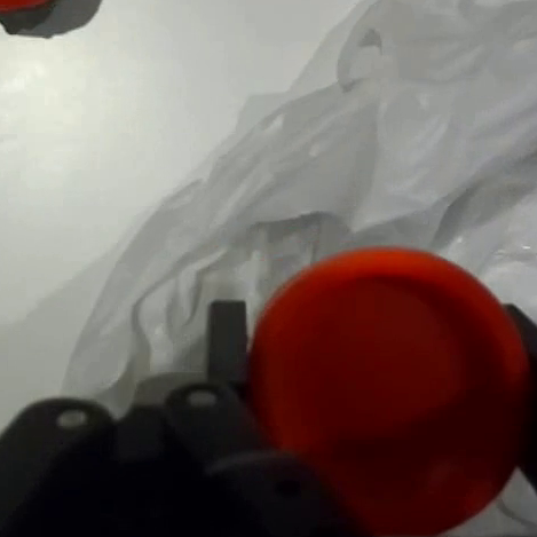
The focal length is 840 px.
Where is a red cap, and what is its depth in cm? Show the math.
Location: (389, 366)
Edge pixels: (287, 284), (508, 479)
Span in pixels = sqrt((508 - 287)^2 + (479 - 284)^2) = 295 px
Physical span: about 4.9 cm
Depth = focal length * physical span / span in pixels = 840 * 4.9 / 295 = 14.0 cm
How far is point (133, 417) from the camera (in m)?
0.13
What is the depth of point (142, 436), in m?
0.12
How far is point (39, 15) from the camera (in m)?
0.28
